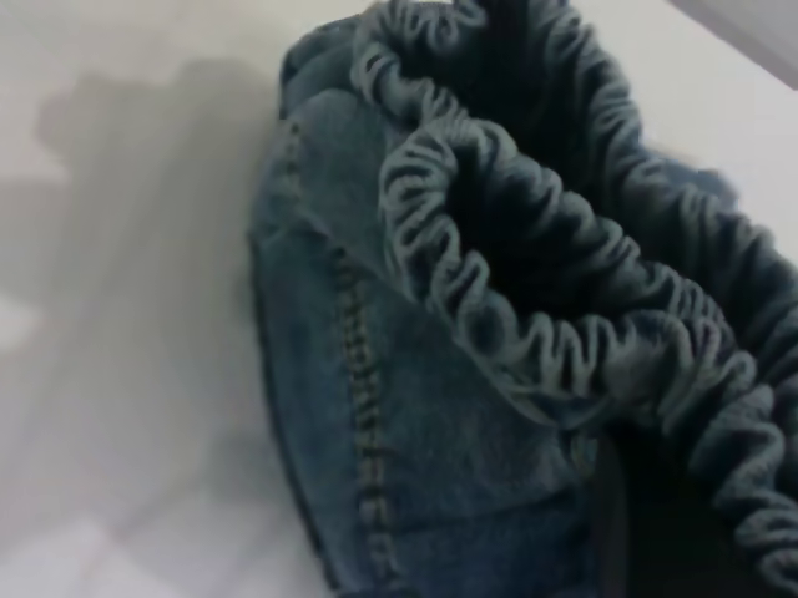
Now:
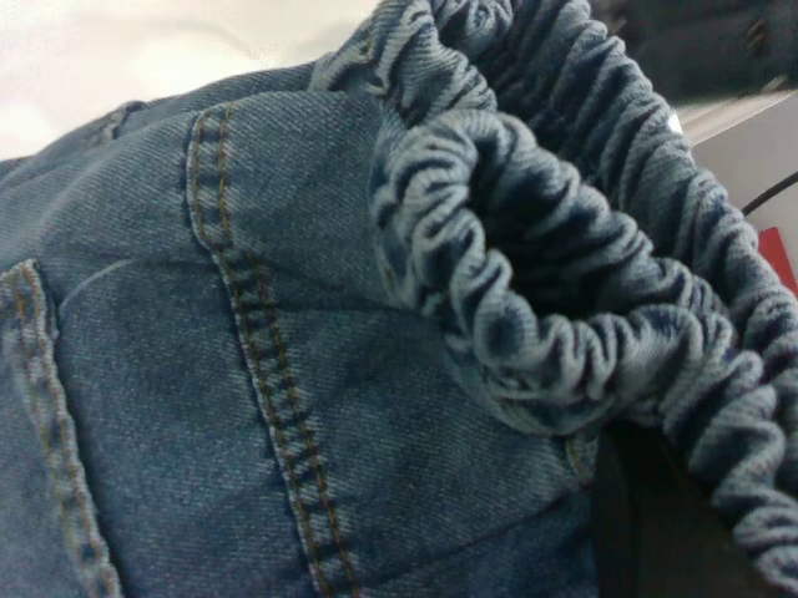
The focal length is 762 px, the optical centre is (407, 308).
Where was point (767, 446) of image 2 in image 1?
moved
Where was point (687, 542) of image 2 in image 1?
on the gripper
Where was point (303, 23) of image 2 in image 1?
[698, 96]
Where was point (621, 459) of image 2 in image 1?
on the gripper
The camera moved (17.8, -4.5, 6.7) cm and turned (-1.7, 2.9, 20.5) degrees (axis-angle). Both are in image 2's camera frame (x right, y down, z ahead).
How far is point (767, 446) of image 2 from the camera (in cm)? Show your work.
Same point in image 1: it moved, so can't triangulate
Estimated depth ≈ 11.1 cm
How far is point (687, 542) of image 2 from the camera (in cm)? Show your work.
Same point in image 1: it moves with the camera, so can't triangulate
Estimated depth ≈ 9.1 cm
